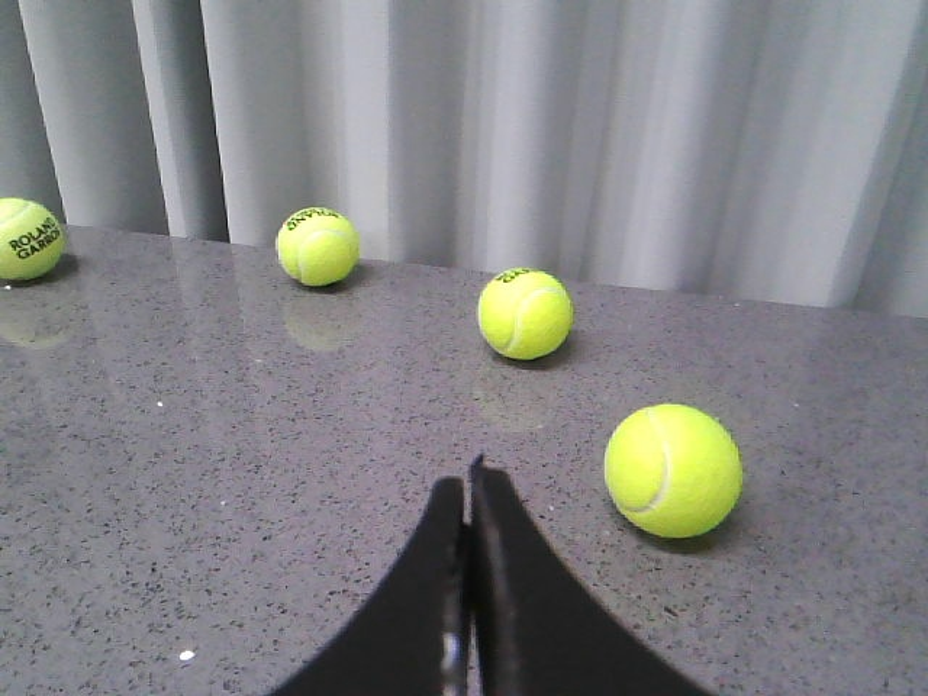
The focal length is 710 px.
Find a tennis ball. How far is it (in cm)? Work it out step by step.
Position in the image: (672, 456)
Endpoints: (605, 471), (741, 471)
Size in the image = 741 − 605 = 136 px
True size ≈ 6.5 cm
Distance = focal length × true size / size in the image = 710 × 6.5 / 136 = 33.9 cm
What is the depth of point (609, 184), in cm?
64.5
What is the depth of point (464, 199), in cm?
67.4
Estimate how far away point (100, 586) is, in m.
0.332
